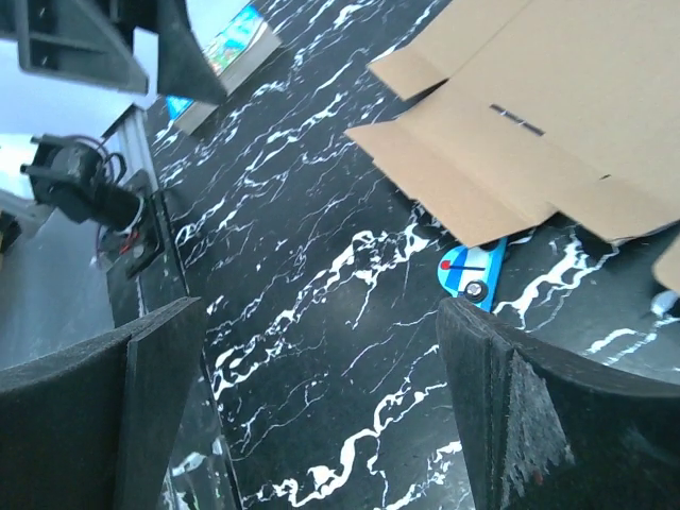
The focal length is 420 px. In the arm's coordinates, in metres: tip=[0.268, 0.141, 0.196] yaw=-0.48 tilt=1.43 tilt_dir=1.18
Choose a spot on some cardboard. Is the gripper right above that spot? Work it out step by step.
Cardboard: at (550, 116)
Where the gripper would land: (459, 396)
Error right in the image: about 0.109 m
Error up in the image: about 0.202 m
Image right, in the arm's axes = (cos(yaw), sin(yaw)) = (cos(-0.48), sin(-0.48)) = (0.887, -0.462)
Image up, in the arm's axes = (-sin(yaw), cos(yaw)) = (0.462, 0.887)
Move = error right * image right + error up * image up = 0.109 * (0.887, -0.462) + 0.202 * (0.462, 0.887) = (0.190, 0.129) m
Target = tip + move = (0.268, 0.141) + (0.190, 0.129) = (0.458, 0.270) m
Length of the move = sqrt(0.190^2 + 0.129^2) = 0.230 m
Lined up (within 0.02 m)? 0.230 >= 0.02, so no
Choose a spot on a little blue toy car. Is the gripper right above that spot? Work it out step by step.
Little blue toy car: at (469, 271)
Where the gripper would land: (459, 396)
Error right in the image: about 0.025 m
Error up in the image: about 0.080 m
Image right, in the arm's axes = (cos(yaw), sin(yaw)) = (cos(-0.48), sin(-0.48)) = (0.887, -0.462)
Image up, in the arm's axes = (-sin(yaw), cos(yaw)) = (0.462, 0.887)
Move = error right * image right + error up * image up = 0.025 * (0.887, -0.462) + 0.080 * (0.462, 0.887) = (0.059, 0.059) m
Target = tip + move = (0.268, 0.141) + (0.059, 0.059) = (0.327, 0.200) m
Length of the move = sqrt(0.059^2 + 0.059^2) = 0.083 m
Lined up (within 0.02 m)? 0.083 >= 0.02, so no
